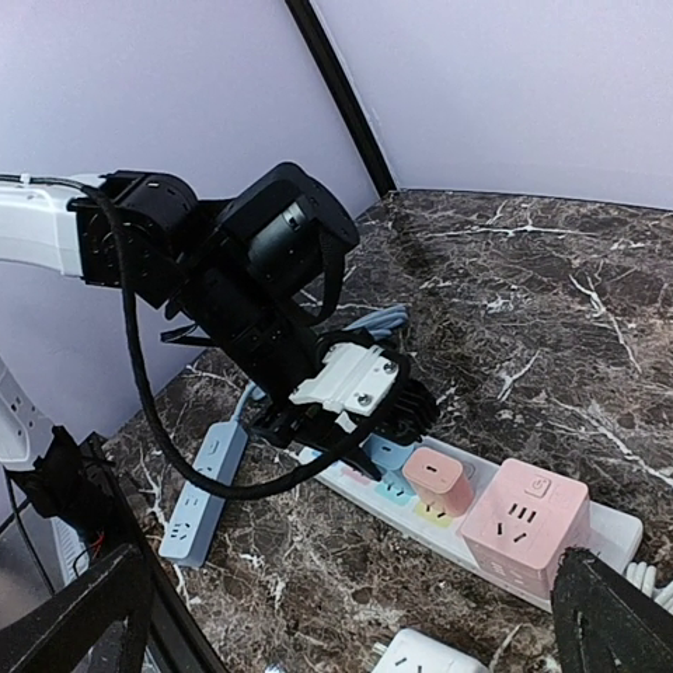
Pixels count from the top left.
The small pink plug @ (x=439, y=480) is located 0.23 metres from the end effector's fingertips.
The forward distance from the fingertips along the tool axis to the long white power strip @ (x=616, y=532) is 0.12 metres.
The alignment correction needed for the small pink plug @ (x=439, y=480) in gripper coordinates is 0.06 metres right and 0.13 metres down.
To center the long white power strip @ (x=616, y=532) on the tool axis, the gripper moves 0.17 metres right and 0.14 metres down.
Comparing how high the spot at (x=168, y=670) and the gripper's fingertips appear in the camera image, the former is lower.
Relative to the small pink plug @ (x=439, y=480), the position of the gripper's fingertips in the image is lower.
